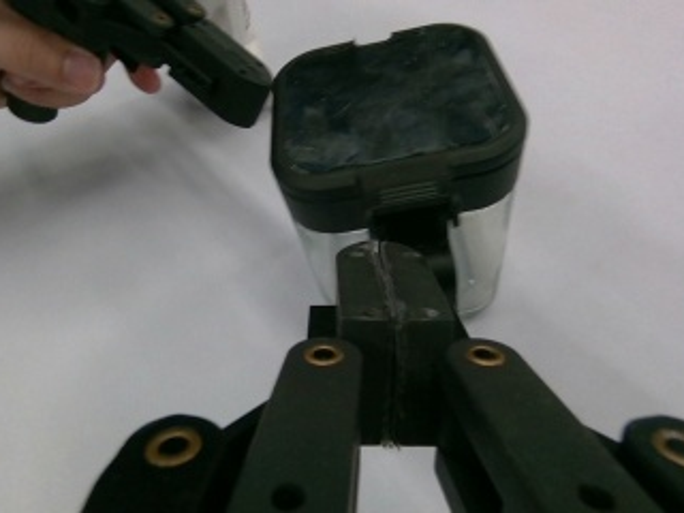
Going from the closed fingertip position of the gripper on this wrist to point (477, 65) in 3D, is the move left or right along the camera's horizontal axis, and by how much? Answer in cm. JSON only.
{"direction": "right", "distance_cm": 3.5}

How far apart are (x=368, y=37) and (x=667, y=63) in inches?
7.43

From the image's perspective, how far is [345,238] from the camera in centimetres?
14.7

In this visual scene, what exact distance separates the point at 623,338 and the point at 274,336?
0.137 metres

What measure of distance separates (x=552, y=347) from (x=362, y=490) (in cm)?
8.8

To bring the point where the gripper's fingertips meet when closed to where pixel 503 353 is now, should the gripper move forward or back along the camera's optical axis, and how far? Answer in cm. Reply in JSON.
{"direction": "back", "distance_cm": 3.9}

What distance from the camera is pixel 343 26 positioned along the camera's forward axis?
35.6 cm

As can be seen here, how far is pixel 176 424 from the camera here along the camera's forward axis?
0.203 ft

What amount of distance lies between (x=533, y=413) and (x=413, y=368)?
23 mm

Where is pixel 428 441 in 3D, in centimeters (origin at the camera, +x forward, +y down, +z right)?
(8.1, 3.3, 1.5)

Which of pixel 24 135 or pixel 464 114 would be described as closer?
pixel 464 114

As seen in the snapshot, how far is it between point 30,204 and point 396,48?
0.828ft

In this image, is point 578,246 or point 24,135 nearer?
point 578,246

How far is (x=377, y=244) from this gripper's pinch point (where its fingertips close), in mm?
13

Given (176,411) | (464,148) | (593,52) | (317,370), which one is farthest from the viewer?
(593,52)

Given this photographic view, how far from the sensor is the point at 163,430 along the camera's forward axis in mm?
61

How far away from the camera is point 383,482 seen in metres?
0.159

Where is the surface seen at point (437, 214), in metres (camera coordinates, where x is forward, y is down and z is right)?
(0.129, -0.012, 0.026)

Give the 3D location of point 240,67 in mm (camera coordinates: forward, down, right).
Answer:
(206, -84, -45)

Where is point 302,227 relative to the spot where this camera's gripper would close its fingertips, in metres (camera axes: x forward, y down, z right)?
(0.039, -0.018, -0.021)

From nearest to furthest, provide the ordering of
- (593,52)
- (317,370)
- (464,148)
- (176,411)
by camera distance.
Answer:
(317,370) → (464,148) → (176,411) → (593,52)

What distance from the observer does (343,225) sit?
14.1cm

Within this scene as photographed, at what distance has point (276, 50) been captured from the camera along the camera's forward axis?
35.2cm

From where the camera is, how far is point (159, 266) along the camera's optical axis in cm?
23.7

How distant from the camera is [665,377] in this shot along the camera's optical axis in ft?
0.533

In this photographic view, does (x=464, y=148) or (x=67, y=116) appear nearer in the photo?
(x=464, y=148)

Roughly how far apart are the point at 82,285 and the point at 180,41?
13.2 cm
